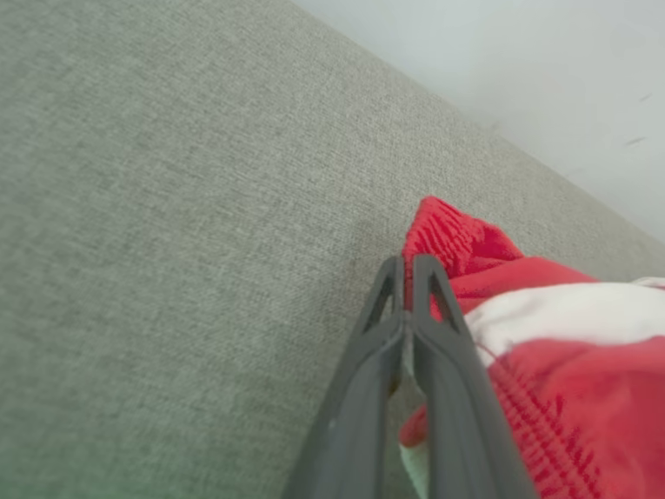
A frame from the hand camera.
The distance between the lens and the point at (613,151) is 37.7cm.
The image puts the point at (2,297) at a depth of 9.1cm.
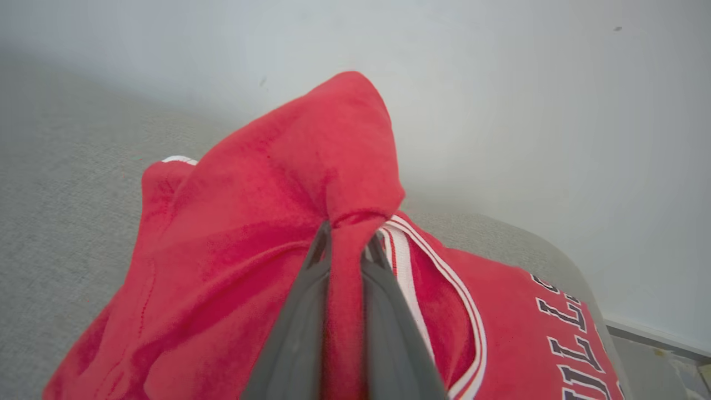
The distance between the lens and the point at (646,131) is 34.1cm.
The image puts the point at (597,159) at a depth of 38.1cm.
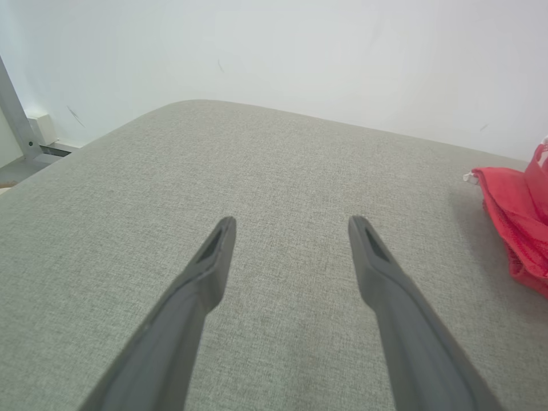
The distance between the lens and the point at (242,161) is 31.0cm.
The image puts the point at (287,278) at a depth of 19.8cm.
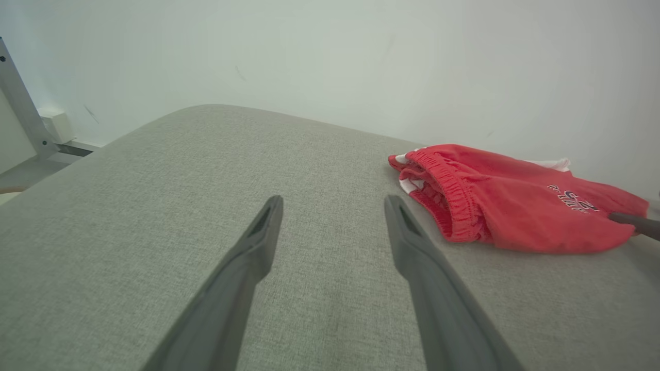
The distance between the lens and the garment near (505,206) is 21.6cm.
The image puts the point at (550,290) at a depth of 20.2cm.
